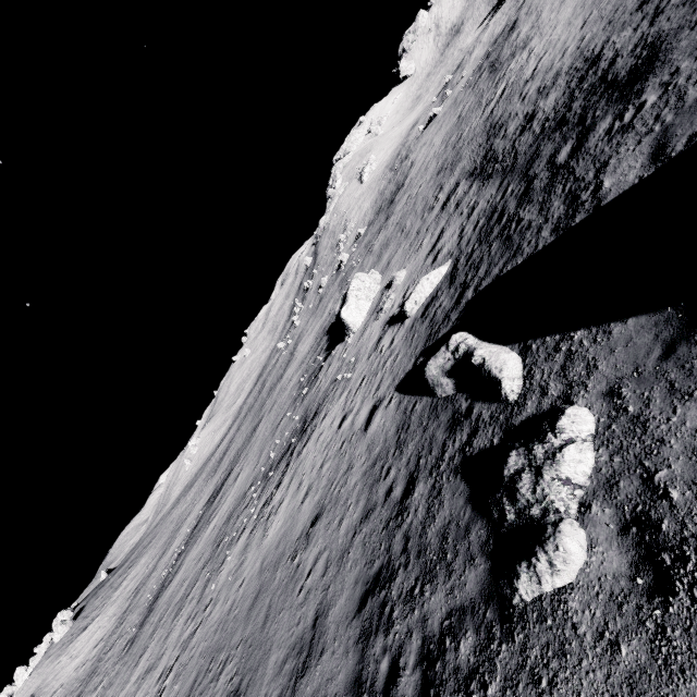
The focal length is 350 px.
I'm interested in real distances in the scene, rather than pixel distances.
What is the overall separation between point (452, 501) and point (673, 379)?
4.48m

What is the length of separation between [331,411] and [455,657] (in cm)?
1473

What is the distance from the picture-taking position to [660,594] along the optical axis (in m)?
3.69

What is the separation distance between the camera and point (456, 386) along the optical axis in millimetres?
9719

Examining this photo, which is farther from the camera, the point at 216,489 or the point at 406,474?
the point at 216,489

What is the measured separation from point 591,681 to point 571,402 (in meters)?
3.69

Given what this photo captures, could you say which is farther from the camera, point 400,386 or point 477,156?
point 477,156

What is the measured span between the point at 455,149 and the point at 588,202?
26.7m

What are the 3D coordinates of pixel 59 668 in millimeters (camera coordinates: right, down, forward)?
(-40006, 44226, 48219)

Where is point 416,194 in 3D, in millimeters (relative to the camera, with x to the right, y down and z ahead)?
(7190, -16278, 36812)

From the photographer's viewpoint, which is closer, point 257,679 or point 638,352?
point 638,352

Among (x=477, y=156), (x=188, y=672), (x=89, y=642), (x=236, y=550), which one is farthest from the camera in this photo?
(x=89, y=642)

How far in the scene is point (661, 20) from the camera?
1112 cm

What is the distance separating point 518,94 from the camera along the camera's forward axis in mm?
23234

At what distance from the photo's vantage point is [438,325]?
44.9 feet

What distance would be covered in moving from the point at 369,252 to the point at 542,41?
2421 cm

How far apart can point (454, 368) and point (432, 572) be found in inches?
202

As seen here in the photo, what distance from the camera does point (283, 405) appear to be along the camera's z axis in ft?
116

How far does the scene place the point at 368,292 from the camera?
2702cm

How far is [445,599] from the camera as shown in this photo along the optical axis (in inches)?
243

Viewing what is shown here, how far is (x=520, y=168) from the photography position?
15.1 meters

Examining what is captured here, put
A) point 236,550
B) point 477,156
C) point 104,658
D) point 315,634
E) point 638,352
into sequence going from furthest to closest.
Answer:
1. point 104,658
2. point 477,156
3. point 236,550
4. point 315,634
5. point 638,352

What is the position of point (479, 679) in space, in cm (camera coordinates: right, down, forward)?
(184, 464, 489)
